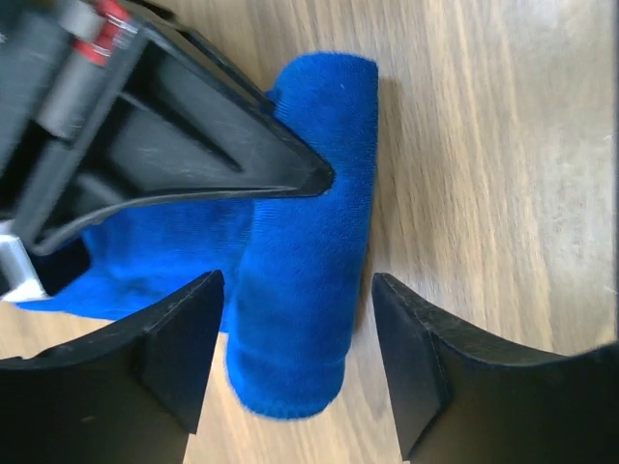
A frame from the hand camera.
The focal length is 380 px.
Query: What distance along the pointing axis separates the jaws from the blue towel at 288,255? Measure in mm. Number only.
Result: 14
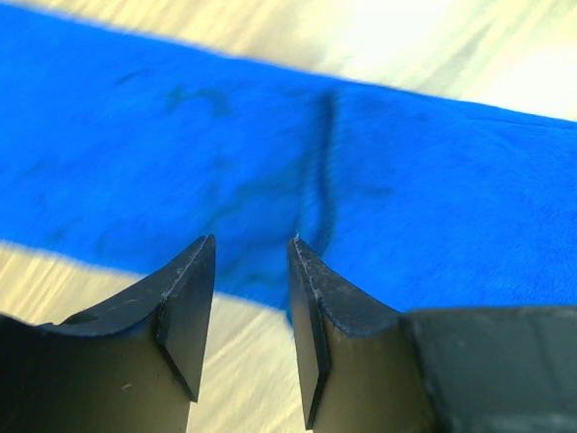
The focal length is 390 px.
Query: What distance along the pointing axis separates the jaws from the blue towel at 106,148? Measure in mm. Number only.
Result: 72
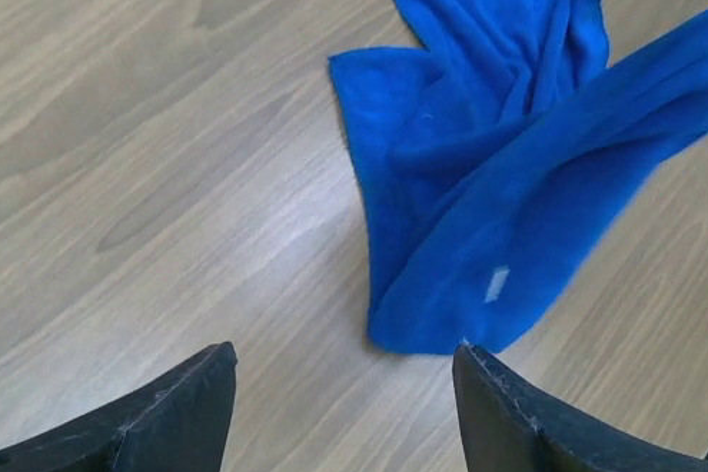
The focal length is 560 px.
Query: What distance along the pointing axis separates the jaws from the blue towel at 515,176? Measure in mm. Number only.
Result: 120
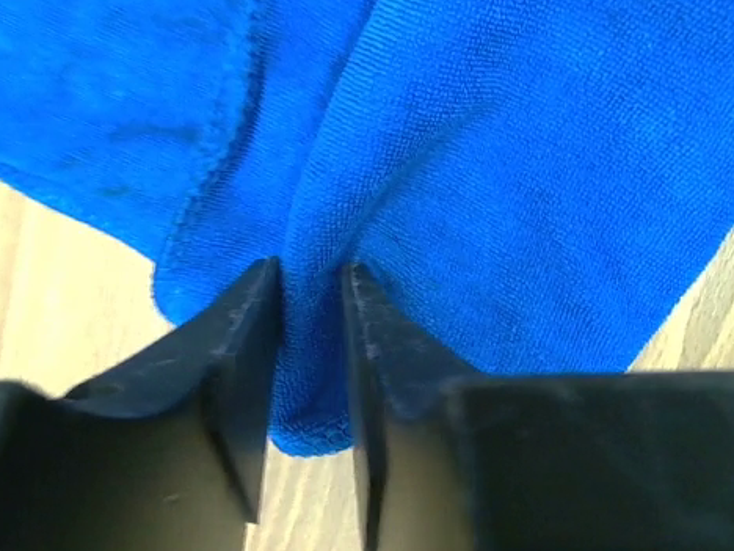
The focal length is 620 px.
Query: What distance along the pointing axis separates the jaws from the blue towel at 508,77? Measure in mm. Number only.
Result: 26
